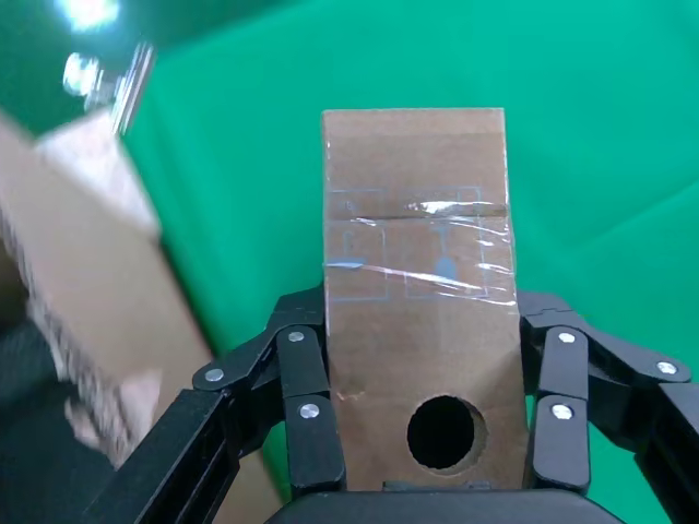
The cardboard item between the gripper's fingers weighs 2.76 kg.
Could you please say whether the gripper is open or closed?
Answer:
Closed around a cardboard item
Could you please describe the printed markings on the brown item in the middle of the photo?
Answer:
It has faint blue outlined symbols printed on it, partly under shiny clear tape.
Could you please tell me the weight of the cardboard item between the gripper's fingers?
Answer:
2.76 kg
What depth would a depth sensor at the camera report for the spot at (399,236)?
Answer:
131 millimetres
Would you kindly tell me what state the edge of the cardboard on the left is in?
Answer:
The edge of the cardboard on the left is torn and ragged.
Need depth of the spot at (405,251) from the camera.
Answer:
130 millimetres
